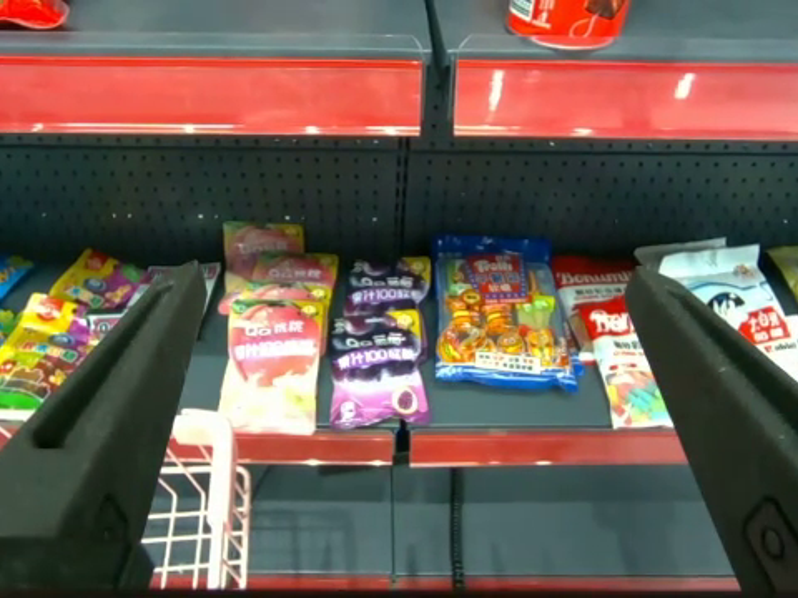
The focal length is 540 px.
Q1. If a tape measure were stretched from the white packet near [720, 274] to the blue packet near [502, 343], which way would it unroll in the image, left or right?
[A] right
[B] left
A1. [B] left

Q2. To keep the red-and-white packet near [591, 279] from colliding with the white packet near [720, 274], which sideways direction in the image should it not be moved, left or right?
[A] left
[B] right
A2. [B] right

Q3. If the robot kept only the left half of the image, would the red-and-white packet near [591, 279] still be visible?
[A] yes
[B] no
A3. [B] no

